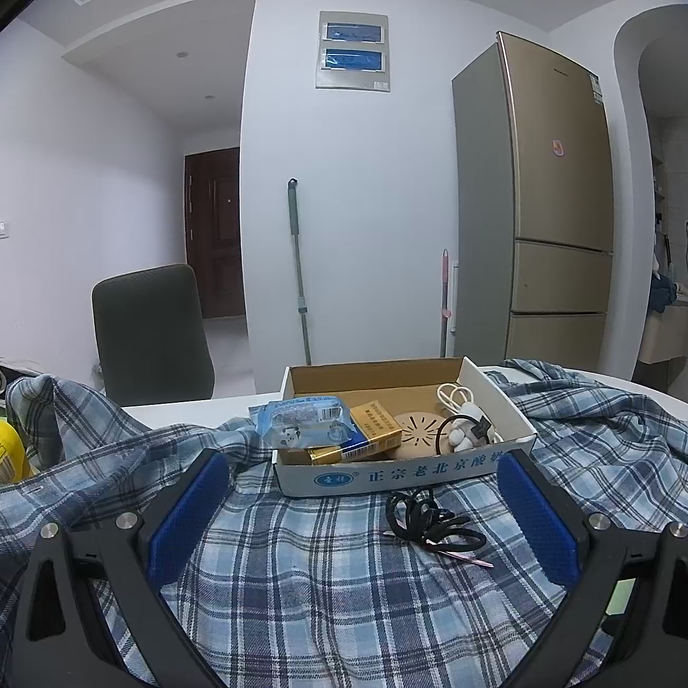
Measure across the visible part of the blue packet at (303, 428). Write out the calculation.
True size ≈ 4.3 cm
Edge pixels: (300, 397), (305, 448)
Apparent size = sqrt((305 - 300)^2 + (448 - 397)^2) = 51 px
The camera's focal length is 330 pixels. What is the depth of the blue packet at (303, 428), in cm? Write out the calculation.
Depth = focal length * true size / apparent size = 330 * 4.3 / 51 = 27.8 cm
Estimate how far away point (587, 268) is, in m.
0.977
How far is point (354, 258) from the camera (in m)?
1.337
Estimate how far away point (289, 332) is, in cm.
139.8
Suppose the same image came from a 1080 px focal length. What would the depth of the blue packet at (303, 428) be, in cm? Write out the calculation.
Depth = focal length * true size / apparent size = 1080 * 4.3 / 51 = 91.1 cm
